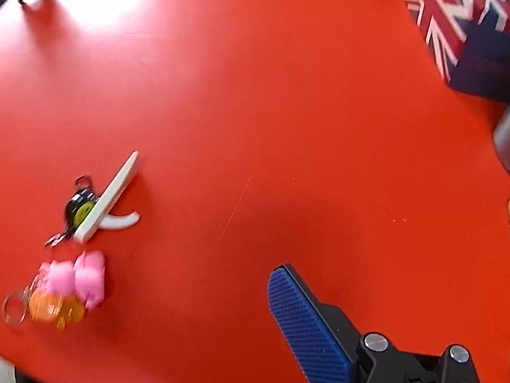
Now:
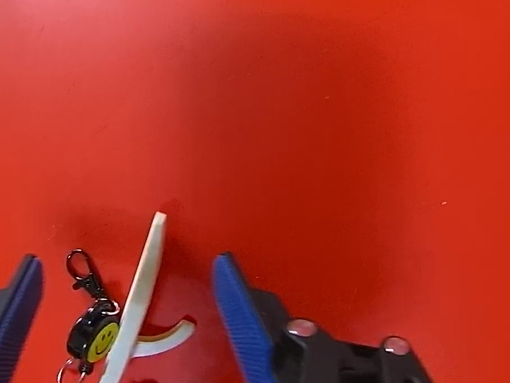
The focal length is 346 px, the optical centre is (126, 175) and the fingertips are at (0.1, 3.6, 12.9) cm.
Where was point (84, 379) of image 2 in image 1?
[63, 237]
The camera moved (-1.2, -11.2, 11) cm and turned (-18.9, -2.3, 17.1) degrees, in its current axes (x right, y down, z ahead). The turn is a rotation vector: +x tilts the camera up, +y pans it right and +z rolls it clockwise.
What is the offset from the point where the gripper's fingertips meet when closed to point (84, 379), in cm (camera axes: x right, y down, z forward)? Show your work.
Match in image 1: (63, 237)
Lens distortion: too large to triangulate
Depth ≈ 14.2 cm
Right of the camera ≈ -2.0 cm
Down from the camera ≈ 9.6 cm
Offset = (right, down, depth) - fingertips = (-2.0, 9.6, 14.2) - (0.1, 3.6, 12.9) = (-2.1, 6.0, 1.3) cm
Between the fingers? no
